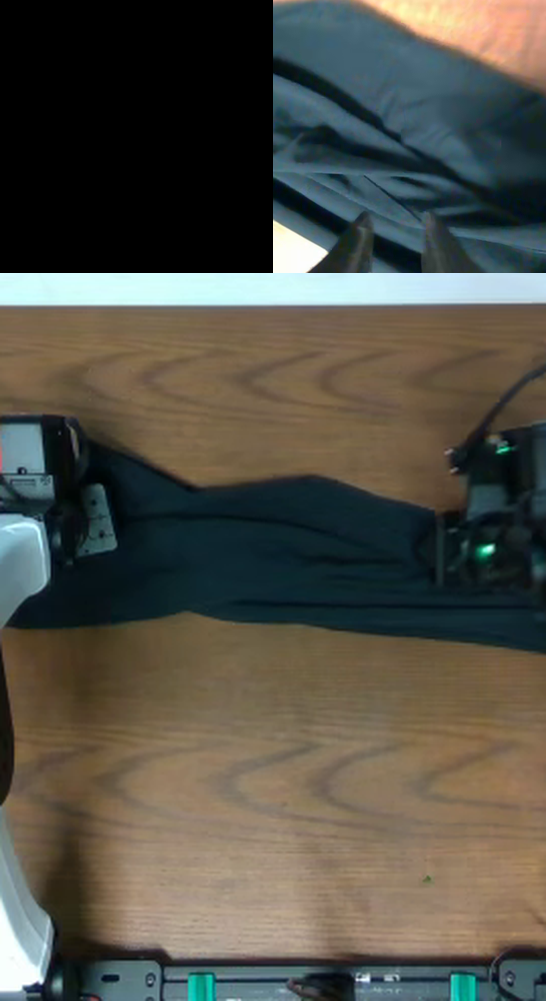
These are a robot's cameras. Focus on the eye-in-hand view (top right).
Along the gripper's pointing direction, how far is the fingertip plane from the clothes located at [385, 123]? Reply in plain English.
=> The gripper's remaining advance to be level with the clothes located at [385, 123] is 0.10m.
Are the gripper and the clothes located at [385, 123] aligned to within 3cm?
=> yes
